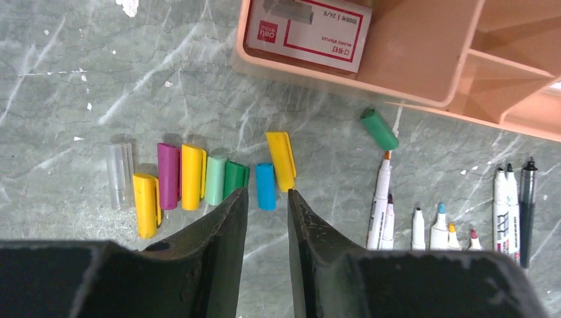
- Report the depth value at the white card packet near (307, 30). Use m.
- 0.160 m.
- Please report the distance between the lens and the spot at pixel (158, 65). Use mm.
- 166 mm.
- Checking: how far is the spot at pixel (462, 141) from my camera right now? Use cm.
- 21.9 cm.
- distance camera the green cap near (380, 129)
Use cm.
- 19.4 cm.
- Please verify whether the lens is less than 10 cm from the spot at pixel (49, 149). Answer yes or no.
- No.
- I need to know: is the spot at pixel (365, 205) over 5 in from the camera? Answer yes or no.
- Yes.
